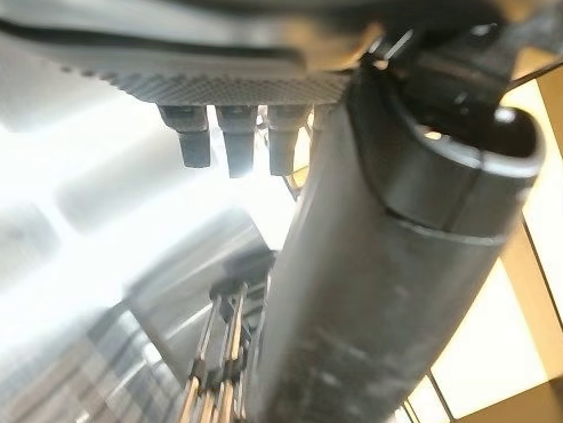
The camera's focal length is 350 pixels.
The camera sees the spot at (407, 360) at a depth of 63 millimeters.
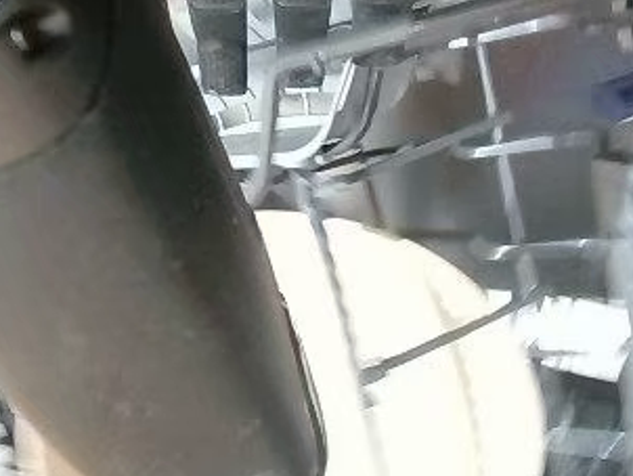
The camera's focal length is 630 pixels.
The camera sees the spot at (42, 185) at a depth of 53 millimeters.
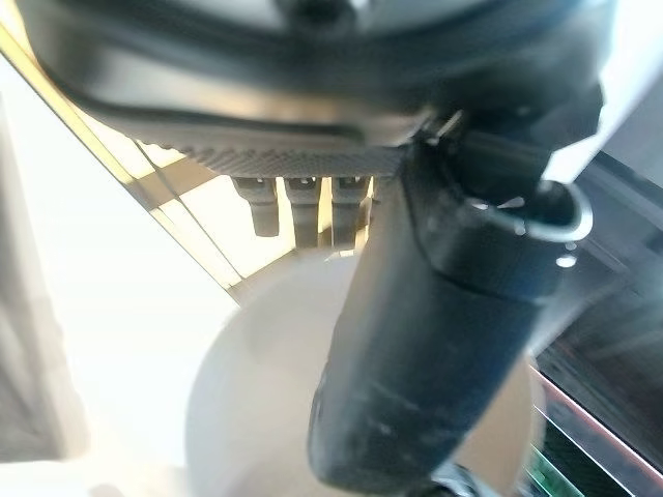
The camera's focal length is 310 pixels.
The camera sees the spot at (536, 87) at a depth of 47 millimeters.
